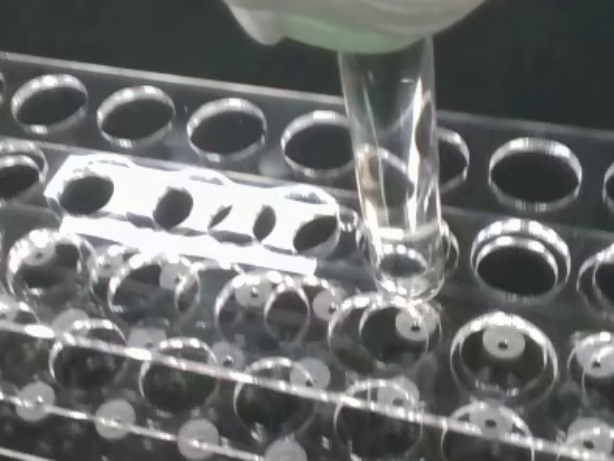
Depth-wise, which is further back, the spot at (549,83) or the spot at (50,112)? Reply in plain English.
Probably the spot at (549,83).

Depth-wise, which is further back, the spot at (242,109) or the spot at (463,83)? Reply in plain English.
Probably the spot at (463,83).

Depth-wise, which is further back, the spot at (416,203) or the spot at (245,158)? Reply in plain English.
Probably the spot at (245,158).

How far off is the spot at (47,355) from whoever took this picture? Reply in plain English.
It's 10 in away.

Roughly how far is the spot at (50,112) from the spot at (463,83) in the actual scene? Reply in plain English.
roughly 6 in

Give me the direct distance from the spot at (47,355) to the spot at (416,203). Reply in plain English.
Close to 5 in.

